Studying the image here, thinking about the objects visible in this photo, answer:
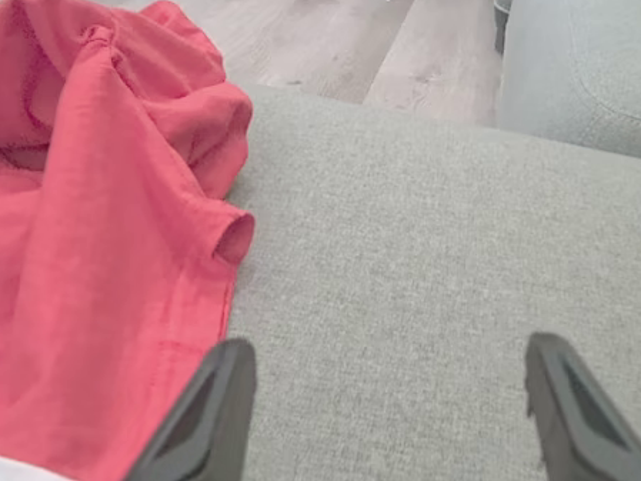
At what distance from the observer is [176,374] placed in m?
0.23

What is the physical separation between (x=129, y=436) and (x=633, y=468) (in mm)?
168

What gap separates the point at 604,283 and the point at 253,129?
215mm

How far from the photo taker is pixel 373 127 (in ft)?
1.43

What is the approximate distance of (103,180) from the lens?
261 millimetres

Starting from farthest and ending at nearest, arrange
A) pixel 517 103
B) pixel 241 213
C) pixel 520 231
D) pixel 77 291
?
pixel 517 103, pixel 520 231, pixel 241 213, pixel 77 291

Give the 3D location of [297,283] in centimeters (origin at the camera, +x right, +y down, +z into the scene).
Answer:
(-0.9, 1.8, 28.5)

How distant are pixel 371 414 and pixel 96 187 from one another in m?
0.13

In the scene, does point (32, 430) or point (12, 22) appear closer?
point (32, 430)

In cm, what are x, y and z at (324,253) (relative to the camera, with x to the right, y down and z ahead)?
(0.2, 0.6, 30.6)

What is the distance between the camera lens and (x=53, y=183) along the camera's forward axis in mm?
250

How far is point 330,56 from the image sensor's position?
1674 mm

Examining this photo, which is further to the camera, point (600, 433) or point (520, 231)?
point (520, 231)

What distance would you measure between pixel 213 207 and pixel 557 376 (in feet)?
0.66

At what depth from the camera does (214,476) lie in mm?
83

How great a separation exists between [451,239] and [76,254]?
164 mm

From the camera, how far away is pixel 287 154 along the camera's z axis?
0.39 meters

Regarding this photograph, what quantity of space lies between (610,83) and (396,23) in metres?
1.34

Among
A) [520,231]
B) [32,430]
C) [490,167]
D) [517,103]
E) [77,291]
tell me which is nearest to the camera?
[32,430]

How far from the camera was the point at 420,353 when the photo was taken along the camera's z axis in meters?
0.26

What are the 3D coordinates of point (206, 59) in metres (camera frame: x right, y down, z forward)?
(-0.055, -0.088, 0.357)

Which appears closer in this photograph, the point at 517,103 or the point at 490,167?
the point at 490,167

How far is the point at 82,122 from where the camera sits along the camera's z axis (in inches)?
10.56
